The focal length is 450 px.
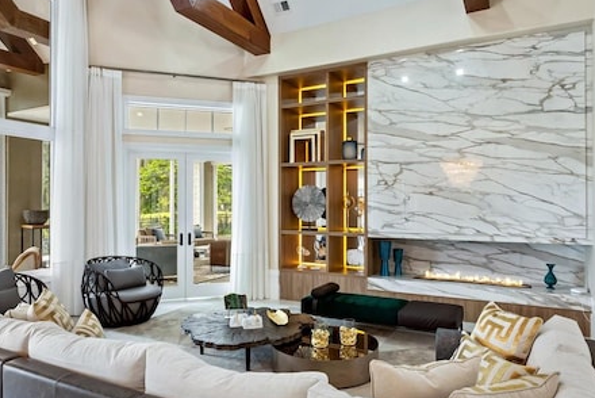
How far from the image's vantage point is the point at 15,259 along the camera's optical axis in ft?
17.8

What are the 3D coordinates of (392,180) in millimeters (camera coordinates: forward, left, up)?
(5709, -1209, 231)

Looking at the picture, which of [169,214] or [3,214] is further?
[169,214]

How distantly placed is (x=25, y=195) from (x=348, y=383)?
460cm

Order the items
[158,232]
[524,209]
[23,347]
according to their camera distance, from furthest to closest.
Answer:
[158,232]
[524,209]
[23,347]

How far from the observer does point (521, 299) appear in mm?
4905

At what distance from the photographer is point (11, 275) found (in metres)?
4.10

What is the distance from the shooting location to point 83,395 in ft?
5.80

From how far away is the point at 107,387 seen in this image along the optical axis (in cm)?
177

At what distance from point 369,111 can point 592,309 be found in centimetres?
333

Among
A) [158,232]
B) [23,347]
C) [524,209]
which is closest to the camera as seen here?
[23,347]

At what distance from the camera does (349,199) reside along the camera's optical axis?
646 cm

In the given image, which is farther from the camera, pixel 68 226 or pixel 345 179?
pixel 345 179

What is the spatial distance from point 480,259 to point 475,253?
0.30 feet

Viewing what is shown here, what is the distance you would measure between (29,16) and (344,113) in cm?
417

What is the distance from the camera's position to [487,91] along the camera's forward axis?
520cm

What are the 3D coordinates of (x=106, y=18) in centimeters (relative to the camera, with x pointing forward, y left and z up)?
(595, 252, 238)

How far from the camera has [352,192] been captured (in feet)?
21.3

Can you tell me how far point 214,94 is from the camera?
259 inches

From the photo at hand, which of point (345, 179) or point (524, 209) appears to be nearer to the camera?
point (524, 209)

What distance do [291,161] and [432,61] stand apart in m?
2.34

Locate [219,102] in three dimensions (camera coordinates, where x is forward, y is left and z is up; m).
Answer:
(6.59, 1.13, 1.41)

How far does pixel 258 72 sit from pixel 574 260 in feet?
15.6
